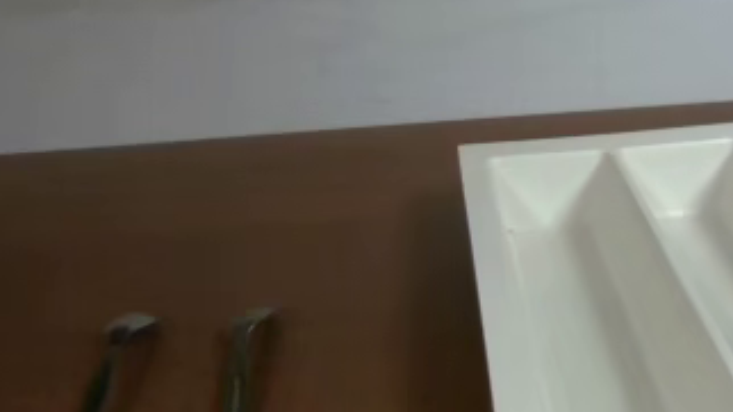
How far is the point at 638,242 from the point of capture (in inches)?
14.83

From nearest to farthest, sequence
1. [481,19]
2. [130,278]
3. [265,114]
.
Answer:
[130,278], [481,19], [265,114]

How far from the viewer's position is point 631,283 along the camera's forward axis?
1.241 feet

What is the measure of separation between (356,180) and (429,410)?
23.8cm

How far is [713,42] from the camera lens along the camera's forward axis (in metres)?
0.570

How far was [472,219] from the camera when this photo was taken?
0.373 meters

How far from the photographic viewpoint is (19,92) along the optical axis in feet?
2.063

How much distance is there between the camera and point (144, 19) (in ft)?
1.954

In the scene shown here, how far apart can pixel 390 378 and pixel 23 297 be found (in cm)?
23.6

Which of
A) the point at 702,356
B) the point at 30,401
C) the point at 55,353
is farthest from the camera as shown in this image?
the point at 55,353

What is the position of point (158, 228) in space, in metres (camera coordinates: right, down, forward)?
(-0.136, 0.015, 0.514)

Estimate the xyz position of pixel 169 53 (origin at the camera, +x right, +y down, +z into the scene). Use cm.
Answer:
(-15.1, -11.9, 60.6)

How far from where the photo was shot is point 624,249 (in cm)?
39.7

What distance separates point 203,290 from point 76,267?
0.095 meters

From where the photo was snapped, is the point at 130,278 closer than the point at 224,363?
No

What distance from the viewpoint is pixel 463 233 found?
45.9 centimetres

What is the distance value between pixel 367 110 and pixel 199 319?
10.29 inches

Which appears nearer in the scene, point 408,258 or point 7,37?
point 408,258

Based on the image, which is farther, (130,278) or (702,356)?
(130,278)

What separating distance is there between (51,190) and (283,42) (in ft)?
0.673

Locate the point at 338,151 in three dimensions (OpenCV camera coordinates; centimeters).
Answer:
(-2.0, -4.3, 58.8)

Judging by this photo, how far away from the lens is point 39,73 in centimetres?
62.1

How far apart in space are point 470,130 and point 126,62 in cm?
27.6
